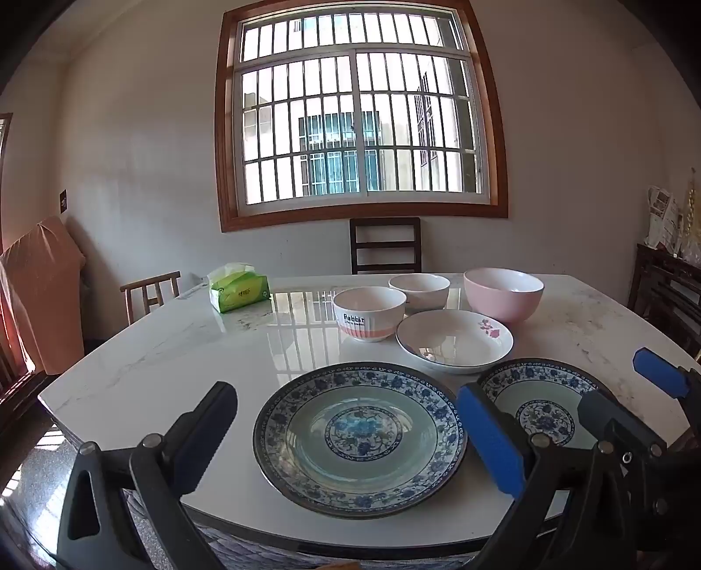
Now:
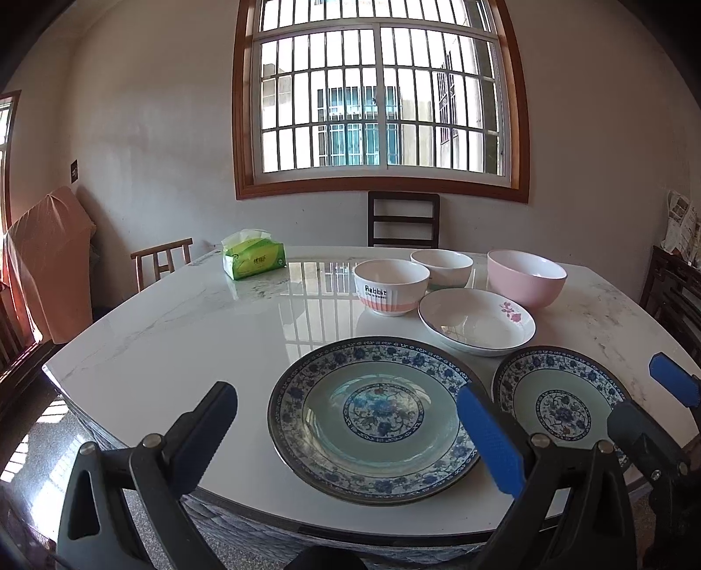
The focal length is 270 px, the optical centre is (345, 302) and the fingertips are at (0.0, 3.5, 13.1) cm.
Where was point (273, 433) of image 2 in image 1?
[258, 455]
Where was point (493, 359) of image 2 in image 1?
[471, 376]
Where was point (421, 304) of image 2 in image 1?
[399, 329]
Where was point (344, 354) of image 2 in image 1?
[324, 380]
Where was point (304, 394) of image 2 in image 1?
[287, 420]
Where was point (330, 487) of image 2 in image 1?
[312, 503]
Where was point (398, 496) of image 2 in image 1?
[377, 510]
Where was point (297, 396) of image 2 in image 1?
[280, 421]
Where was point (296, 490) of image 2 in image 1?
[281, 507]
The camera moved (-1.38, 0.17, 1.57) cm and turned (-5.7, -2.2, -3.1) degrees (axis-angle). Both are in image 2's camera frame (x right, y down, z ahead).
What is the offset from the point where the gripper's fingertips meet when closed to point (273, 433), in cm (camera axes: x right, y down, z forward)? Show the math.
Same point in image 1: (258, 455)
Lens distortion: too large to triangulate
Depth by eye ~ 17.2 cm
Right of the camera ~ -5.2 cm
Down from the camera ~ 9.3 cm
From the fingertips = (right, down, depth) - fingertips = (-5.2, 9.3, 17.2) - (0.0, 3.5, 13.1) = (-5.2, 5.8, 4.1) cm
Would the fingertips close on that exact spot? no
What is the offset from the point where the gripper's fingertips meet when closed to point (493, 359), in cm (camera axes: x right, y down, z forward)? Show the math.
Same point in image 1: (471, 376)
Lens distortion: too large to triangulate
Depth by eye ~ 26.8 cm
Right of the camera ~ 16.8 cm
Down from the camera ~ 6.4 cm
From the fingertips = (right, down, depth) - fingertips = (16.8, 6.4, 26.8) - (0.0, 3.5, 13.1) = (16.8, 2.9, 13.7) cm
Would the fingertips close on that exact spot? no
